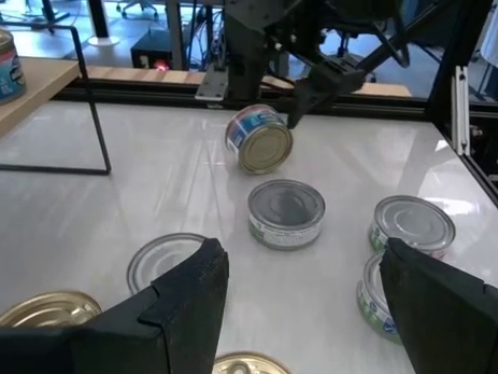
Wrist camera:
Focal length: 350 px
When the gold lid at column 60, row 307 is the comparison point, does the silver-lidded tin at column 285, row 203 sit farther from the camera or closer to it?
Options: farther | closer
farther
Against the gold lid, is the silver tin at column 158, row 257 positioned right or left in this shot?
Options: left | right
right
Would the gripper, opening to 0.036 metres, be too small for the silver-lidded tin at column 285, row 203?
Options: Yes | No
Yes
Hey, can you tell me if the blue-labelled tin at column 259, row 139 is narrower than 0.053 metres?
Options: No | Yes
No
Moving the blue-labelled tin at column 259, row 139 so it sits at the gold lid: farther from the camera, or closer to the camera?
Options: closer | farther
closer
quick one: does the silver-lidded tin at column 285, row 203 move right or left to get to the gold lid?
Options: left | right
left
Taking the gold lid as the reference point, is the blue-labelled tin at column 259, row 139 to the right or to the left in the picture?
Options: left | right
right
